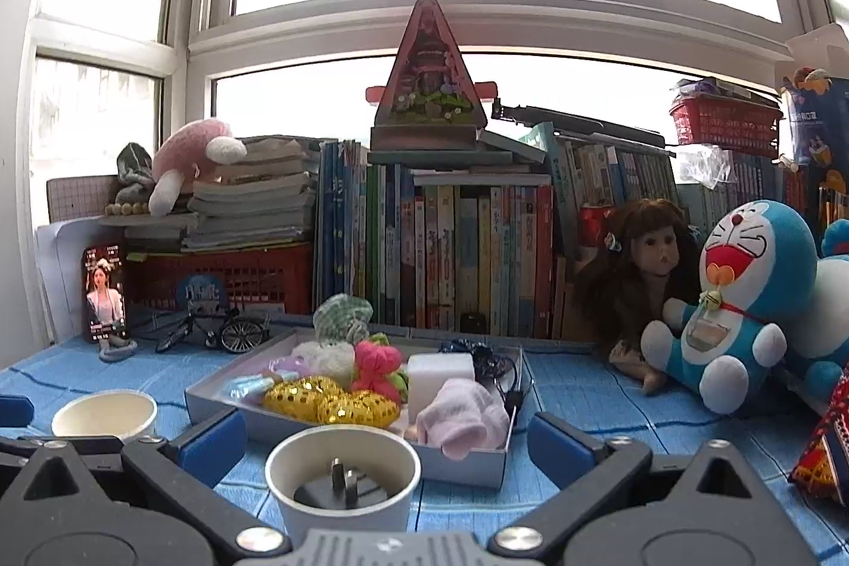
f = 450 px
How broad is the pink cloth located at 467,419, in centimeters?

6.6 centimetres.

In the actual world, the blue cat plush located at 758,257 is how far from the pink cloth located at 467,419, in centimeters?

33.9 centimetres.

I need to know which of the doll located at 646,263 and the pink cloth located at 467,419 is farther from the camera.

The doll.

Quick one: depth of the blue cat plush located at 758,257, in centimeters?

33.2 centimetres.

